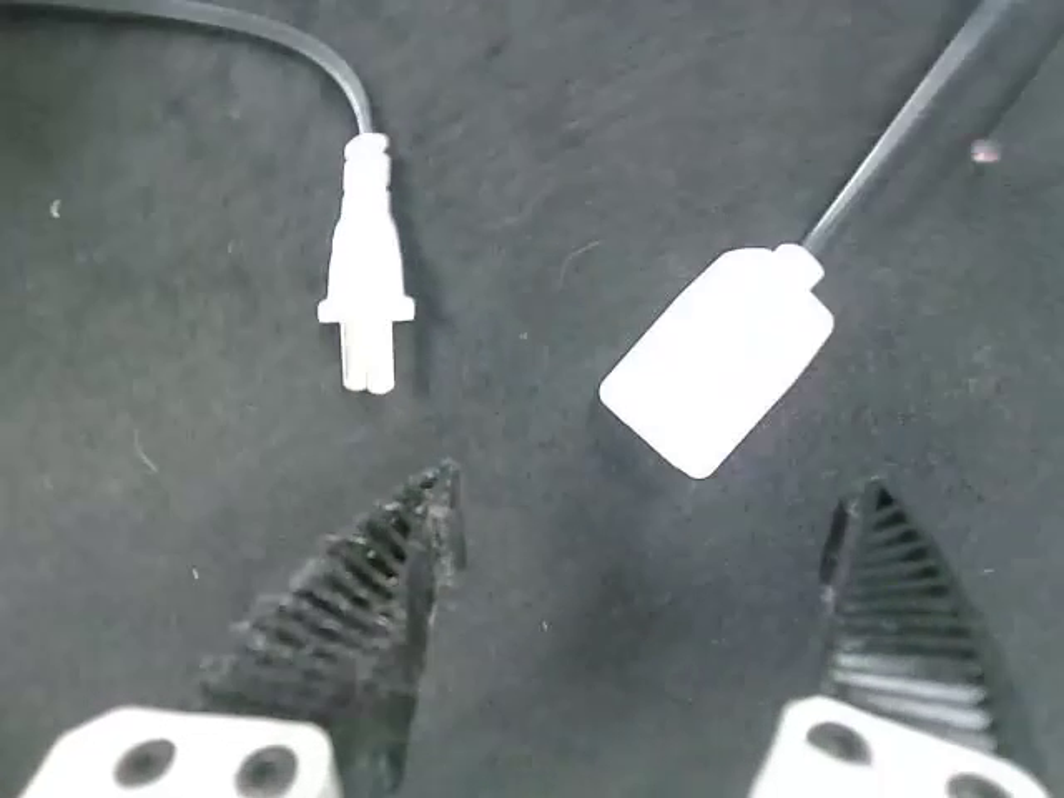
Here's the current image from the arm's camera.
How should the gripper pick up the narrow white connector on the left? Grip it by the sides of its tapered body rather than pulling on the cable or squeezing the tip.
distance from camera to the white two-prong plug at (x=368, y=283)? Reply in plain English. 17.0 cm or so.
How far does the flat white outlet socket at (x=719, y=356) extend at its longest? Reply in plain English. That's around 6.2 cm.
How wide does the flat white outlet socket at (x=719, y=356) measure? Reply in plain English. Around 3.4 cm across.
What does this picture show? Two white connectors on cables lie on a dark surface, with the black ribbed fingers of a gripper reaching in from the bottom.
